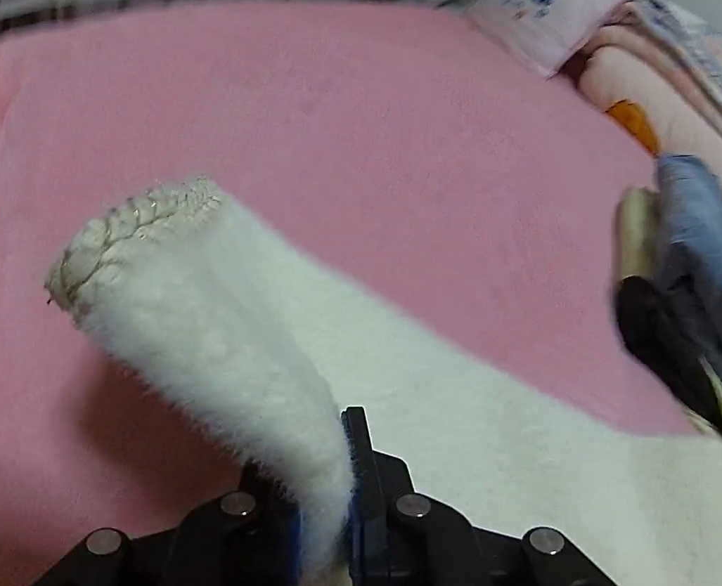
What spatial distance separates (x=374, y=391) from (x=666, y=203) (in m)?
0.34

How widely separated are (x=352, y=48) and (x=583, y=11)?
2.640ft

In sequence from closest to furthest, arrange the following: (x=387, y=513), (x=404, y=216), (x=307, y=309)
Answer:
(x=387, y=513) → (x=307, y=309) → (x=404, y=216)

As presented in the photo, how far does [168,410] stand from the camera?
0.14 m

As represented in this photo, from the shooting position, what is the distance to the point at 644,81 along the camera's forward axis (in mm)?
862

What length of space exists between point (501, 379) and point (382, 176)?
0.17 metres

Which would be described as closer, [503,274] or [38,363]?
[38,363]

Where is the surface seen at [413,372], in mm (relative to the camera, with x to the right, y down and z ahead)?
(24, 35, 189)

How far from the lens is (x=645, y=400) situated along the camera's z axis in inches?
10.44

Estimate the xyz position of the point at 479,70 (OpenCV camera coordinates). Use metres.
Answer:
(0.215, -0.390, 0.670)

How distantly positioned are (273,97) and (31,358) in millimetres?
283

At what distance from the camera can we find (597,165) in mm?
581

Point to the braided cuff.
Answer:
(128,236)

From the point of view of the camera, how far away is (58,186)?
19.2cm

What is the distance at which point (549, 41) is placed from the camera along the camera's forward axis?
0.91 metres

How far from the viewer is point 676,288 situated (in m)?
0.28

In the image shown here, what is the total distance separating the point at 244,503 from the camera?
0.08 m

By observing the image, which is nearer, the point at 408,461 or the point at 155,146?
the point at 408,461
